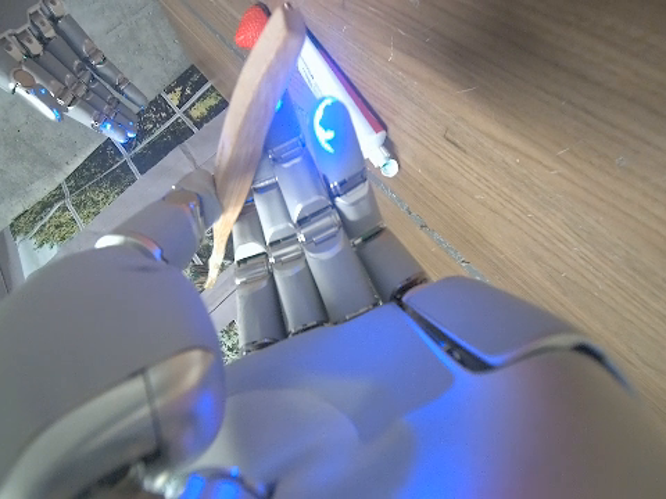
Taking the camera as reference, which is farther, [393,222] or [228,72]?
[228,72]

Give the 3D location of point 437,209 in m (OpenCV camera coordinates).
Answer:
(0.108, -0.038, 0.344)

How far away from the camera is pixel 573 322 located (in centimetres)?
28.7

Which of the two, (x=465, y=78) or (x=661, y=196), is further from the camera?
(x=465, y=78)

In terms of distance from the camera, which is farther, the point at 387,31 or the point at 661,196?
the point at 387,31

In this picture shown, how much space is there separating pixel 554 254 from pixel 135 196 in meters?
0.88

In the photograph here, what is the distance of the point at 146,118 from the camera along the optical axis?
35.12 inches

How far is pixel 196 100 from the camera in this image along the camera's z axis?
2.909 feet

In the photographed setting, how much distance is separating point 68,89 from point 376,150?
293mm

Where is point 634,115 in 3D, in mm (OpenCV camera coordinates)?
(140, -58, 165)

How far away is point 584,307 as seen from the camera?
0.27 meters

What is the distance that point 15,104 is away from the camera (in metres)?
0.70

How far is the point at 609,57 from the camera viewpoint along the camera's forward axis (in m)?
0.16

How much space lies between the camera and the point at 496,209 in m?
0.28

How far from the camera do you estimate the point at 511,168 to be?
23.8cm

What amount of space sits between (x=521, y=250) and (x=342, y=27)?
9.38 inches

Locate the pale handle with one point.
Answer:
[243, 126]

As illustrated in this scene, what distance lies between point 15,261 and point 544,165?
1137 millimetres
